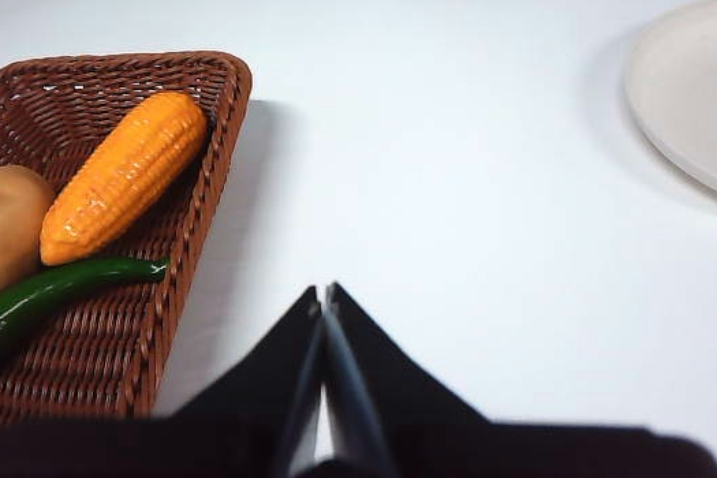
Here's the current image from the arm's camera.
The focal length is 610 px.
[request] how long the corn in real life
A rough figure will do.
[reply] Approx. 5 inches
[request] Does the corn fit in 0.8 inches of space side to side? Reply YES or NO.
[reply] NO
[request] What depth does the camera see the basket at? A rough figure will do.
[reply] Approx. 15 inches
